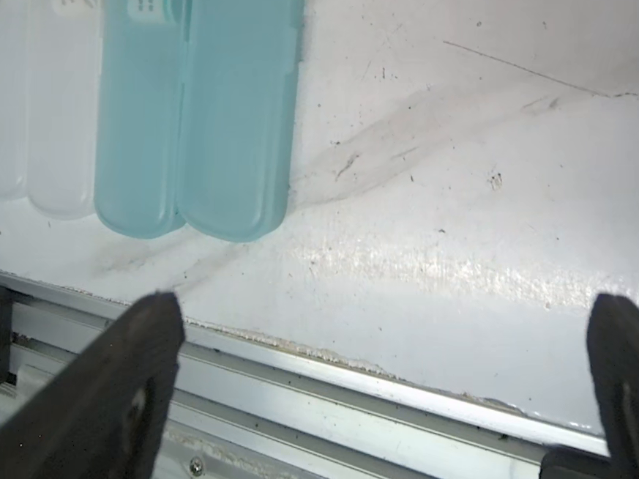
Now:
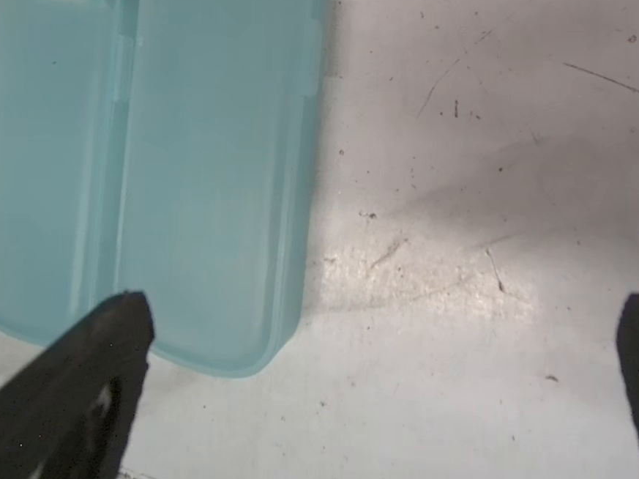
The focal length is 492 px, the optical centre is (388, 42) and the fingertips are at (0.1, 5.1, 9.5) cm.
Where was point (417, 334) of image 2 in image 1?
[366, 213]
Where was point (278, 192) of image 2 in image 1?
[270, 133]
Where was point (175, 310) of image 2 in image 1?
[215, 209]
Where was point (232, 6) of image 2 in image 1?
[247, 20]
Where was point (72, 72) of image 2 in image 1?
[156, 67]
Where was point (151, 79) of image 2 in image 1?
[201, 67]
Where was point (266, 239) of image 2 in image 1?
[264, 161]
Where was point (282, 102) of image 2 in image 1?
[272, 78]
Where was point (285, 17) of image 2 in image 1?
[278, 24]
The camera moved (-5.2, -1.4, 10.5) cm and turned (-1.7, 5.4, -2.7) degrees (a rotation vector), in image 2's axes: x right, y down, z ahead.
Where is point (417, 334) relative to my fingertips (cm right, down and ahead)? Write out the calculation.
Match in image 1: (366, 213)
Lens distortion: small
Corrected for the turn = (366, 213) rotated by (1.7, -5.4, 2.7) degrees = (312, 196)
Disparity in y = 196 - 334 = -138 px
Pixels from centre = 196 - 42 = 154 px
Depth = (focal length * move down - pixels from centre * move ahead) / disparity = (492 * (-1.4) - 154 * 10.5) / (-138) = (-688.8 - 1617) / (-138) = -2305.8 / (-138) = 16.7 cm
Right of the camera ≈ 1.0 cm
Down from the camera ≈ 9.2 cm
Offset = (right, down, depth) - fingertips = (1.0, 9.2, 16.7) - (0.1, 5.1, 9.5) = (0.9, 4.1, 7.2) cm
Between the fingers? no
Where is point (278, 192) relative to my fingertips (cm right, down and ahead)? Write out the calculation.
Match in image 1: (270, 133)
Lens distortion: small
Corrected for the turn = (270, 133) rotated by (1.7, -5.4, 2.7) degrees = (216, 113)
Disparity in y = 113 - 192 = -79 px
Pixels from centre = 113 - 42 = 71 px
Depth = (focal length * move down - pixels from centre * move ahead) / disparity = (492 * (-1.4) - 71 * 10.5) / (-79) = (-688.8 - 745.5) / (-79) = -1434.3 / (-79) = 18.2 cm
Right of the camera ≈ -4.0 cm
Down from the camera ≈ 5.2 cm
Offset = (right, down, depth) - fingertips = (-4.0, 5.2, 18.2) - (0.1, 5.1, 9.5) = (-4.1, 0.1, 8.7) cm
Between the fingers? no
